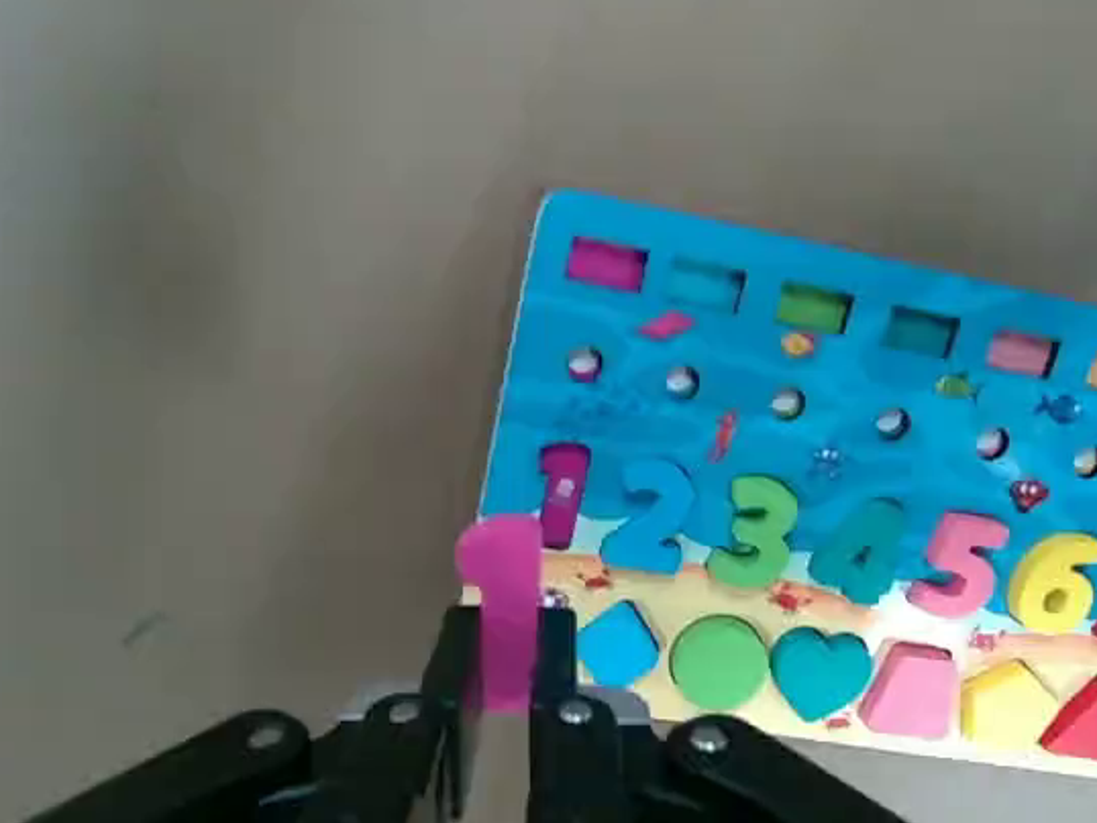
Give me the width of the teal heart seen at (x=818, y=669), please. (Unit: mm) Close to 33 mm.
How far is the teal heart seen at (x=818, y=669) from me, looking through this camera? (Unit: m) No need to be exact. Somewhere near 0.28 m.
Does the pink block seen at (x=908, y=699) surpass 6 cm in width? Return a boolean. False
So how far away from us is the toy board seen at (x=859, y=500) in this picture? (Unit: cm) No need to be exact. Depth: 27 cm.
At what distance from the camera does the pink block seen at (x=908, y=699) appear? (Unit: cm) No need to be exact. Looks like 28 cm.
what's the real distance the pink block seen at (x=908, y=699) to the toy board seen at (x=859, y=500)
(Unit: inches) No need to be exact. 3 in or so.
